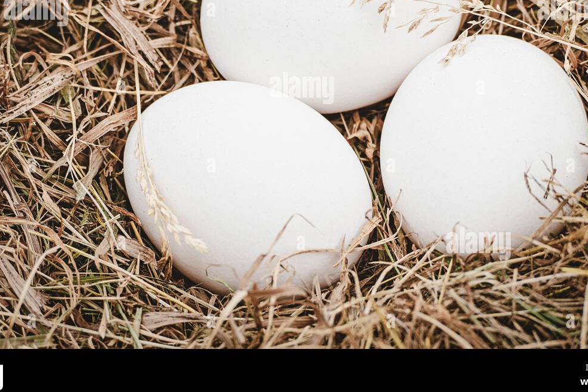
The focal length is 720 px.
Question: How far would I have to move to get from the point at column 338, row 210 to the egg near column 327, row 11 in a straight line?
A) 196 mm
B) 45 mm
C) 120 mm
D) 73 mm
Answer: B

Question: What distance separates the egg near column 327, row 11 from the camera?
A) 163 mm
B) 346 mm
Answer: A

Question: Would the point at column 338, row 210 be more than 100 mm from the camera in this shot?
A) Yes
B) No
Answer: A

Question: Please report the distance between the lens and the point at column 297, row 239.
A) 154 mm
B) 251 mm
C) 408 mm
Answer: A

